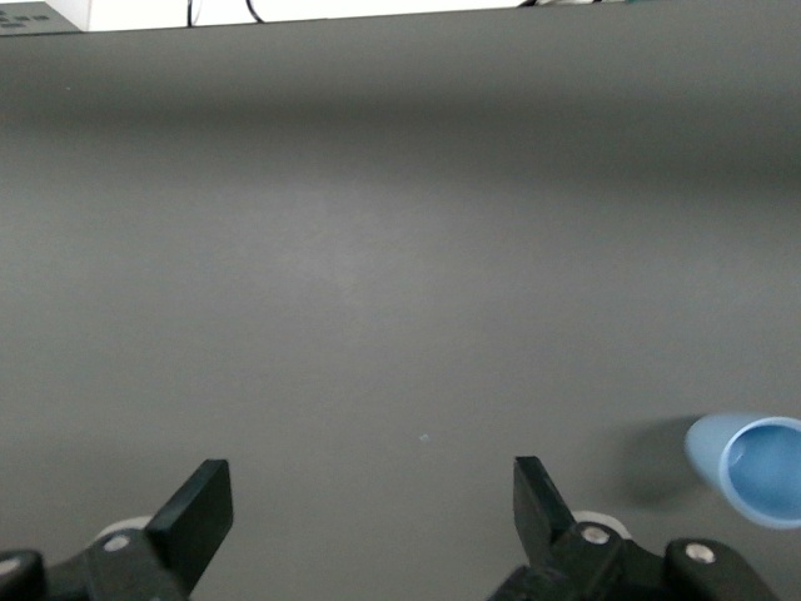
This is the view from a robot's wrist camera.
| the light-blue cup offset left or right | right 32.5 cm |
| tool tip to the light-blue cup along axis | 27.1 cm |
